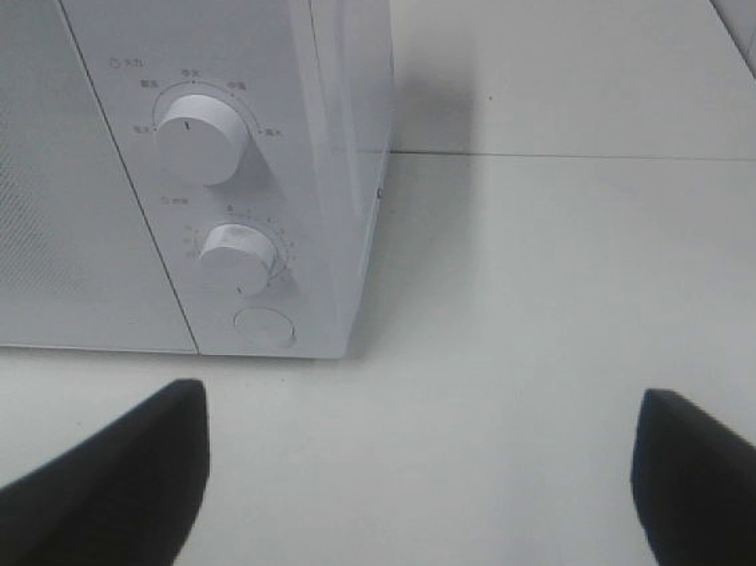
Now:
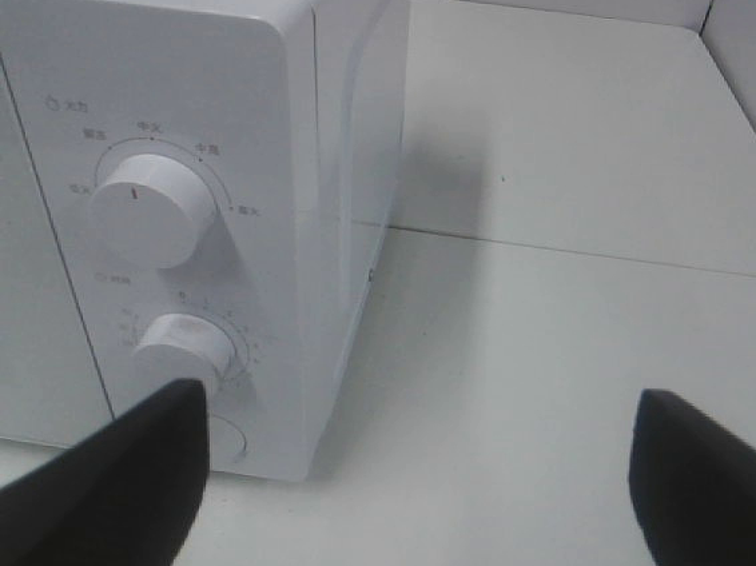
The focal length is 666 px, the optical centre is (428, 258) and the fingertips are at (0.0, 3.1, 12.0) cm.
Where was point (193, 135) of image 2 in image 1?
[224, 76]
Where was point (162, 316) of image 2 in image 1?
[216, 227]
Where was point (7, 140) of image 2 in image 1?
[82, 96]
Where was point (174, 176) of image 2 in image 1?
[215, 109]
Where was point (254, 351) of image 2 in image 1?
[291, 250]
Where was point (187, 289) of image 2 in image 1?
[233, 202]
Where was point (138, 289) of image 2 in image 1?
[195, 206]
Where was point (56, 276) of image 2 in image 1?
[130, 205]
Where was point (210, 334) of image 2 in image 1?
[256, 237]
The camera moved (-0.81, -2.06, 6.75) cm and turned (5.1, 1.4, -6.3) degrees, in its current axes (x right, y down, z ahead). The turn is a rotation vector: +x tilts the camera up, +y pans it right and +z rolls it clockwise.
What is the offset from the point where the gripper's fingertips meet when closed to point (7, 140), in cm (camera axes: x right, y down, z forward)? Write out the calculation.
Match in image 1: (82, 96)
Lens distortion: small
Without the rotation = (82, 96) rotated by (-5.1, -1.4, 6.3) degrees = (85, 119)
Disparity in x = 85 - 7 = 78 px
Pixels from centre = 85 - 428 = -343 px
Depth = (focal length · move right - pixels from centre · move ahead) / disparity = (666 · (-0.81) - (-343) · 6.75) / 78 = (-539.46 - (-2315.25)) / 78 = 1775.79 / 78 = 22.8 cm
Right of the camera ≈ -14.2 cm
Down from the camera ≈ -4.0 cm
Offset = (right, down, depth) - fingertips = (-14.2, -4.0, 22.8) - (0.0, 3.1, 12.0) = (-14.2, -7.1, 10.8) cm
Between the fingers? no
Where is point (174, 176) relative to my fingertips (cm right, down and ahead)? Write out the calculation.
Match in image 1: (215, 109)
Lens distortion: small
Without the rotation = (215, 109) rotated by (-5.1, -1.4, 6.3) degrees = (215, 146)
Disparity in x = 215 - 174 = 41 px
Pixels from centre = 215 - 428 = -213 px
Depth = (focal length · move right - pixels from centre · move ahead) / disparity = (666 · (-0.81) - (-213) · 6.75) / 41 = (-539.46 - (-1437.75)) / 41 = 898.29 / 41 = 21.9 cm
Right of the camera = (x - centre x) · depth / focal length = (174 - 428) · 21.9 / 666 = -8.4 cm
Down from the camera = (y - centre y) · depth / focal length = (176 - 258) · 21.9 / 666 = -2.7 cm
Offset = (right, down, depth) - fingertips = (-8.4, -2.7, 21.9) - (0.0, 3.1, 12.0) = (-8.4, -5.8, 9.9) cm
Between the fingers? no
